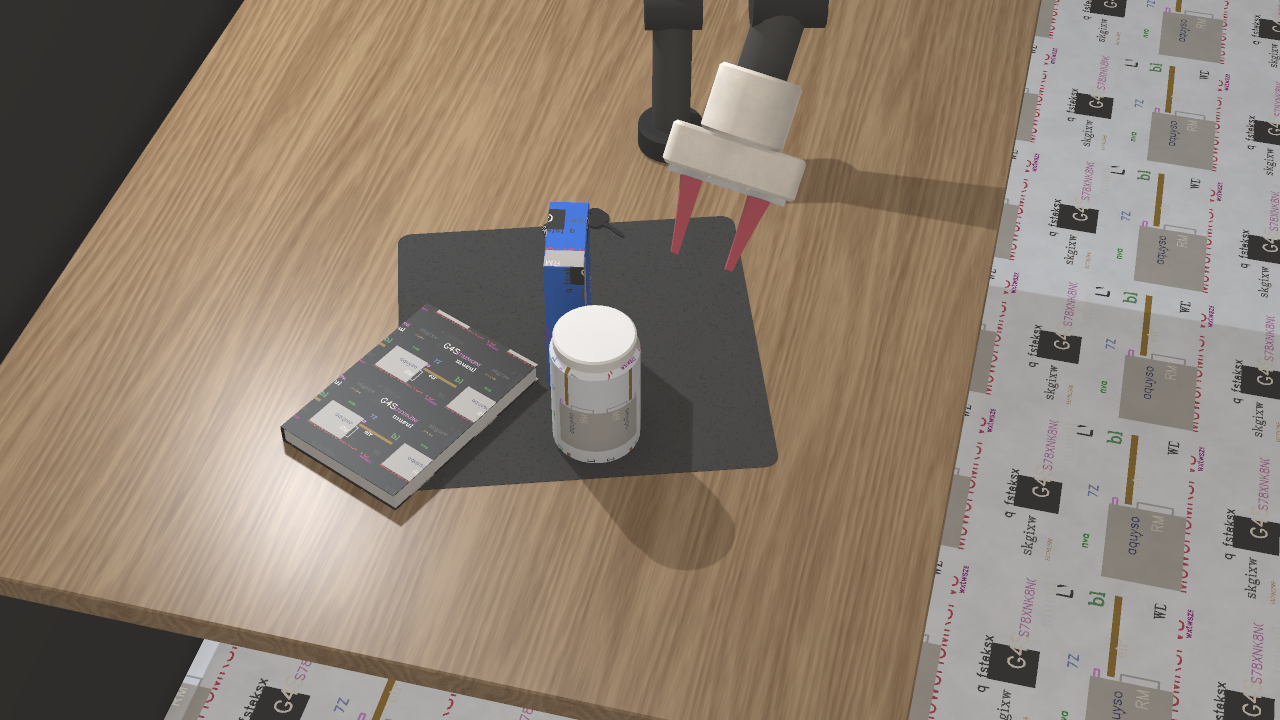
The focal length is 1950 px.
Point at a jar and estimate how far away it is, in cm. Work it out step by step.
Position in the image: (595, 384)
Edge pixels: (595, 305), (595, 462)
Apparent size = 462 - 305 = 157 px
Actual size ~ 15.7 cm
Depth = focal length * actual size / apparent size = 1950 * 15.7 / 157 = 195.0 cm
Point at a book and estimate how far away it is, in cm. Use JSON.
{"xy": [410, 405], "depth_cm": 194.7}
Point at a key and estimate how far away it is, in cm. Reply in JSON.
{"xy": [601, 220], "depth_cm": 216.9}
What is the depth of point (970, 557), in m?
2.876
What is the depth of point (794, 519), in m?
1.875
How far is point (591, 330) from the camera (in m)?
1.851
